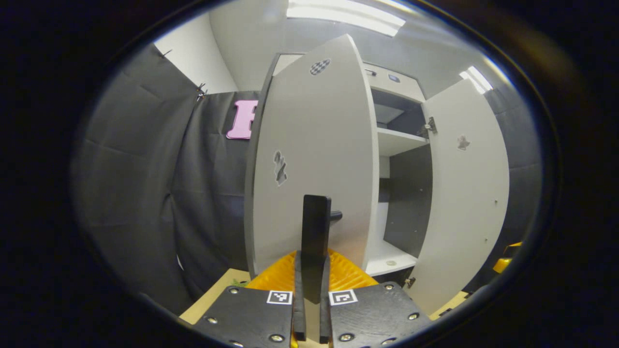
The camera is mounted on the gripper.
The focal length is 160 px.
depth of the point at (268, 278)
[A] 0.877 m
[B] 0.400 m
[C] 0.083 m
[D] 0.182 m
C
